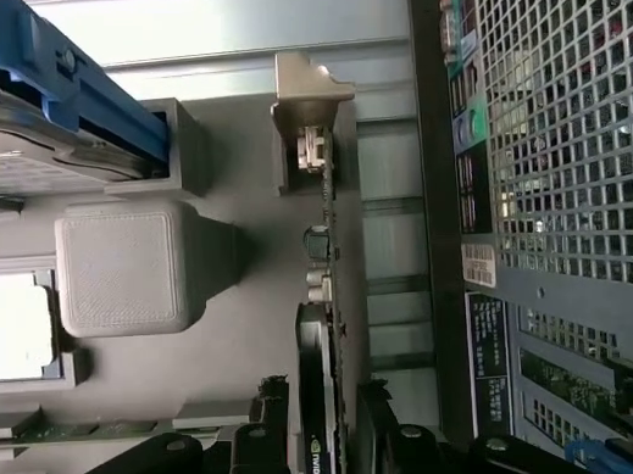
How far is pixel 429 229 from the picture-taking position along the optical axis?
0.231 meters

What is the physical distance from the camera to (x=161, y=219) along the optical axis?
9.8 cm

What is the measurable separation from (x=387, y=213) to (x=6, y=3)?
0.184 m

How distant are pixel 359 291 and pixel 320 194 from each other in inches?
2.07

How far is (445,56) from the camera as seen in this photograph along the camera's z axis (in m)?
0.221

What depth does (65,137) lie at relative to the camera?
12.7 cm

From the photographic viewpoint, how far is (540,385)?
0.191 m

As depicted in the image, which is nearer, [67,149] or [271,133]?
[67,149]

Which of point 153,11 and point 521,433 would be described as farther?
point 153,11

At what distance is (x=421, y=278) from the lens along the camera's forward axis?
0.797 feet

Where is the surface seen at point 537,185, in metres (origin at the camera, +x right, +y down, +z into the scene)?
(0.070, -0.016, 0.155)

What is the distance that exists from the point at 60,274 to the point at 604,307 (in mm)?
129

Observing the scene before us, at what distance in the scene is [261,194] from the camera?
241mm

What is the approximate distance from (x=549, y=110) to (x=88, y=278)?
132 mm

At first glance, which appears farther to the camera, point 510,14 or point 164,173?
point 164,173

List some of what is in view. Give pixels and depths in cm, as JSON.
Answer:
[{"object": "grey plastic holder tray", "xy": [262, 212], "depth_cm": 24.1}]

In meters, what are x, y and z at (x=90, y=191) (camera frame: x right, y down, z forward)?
(-0.111, -0.022, 0.232)

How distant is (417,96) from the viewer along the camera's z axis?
0.228 m
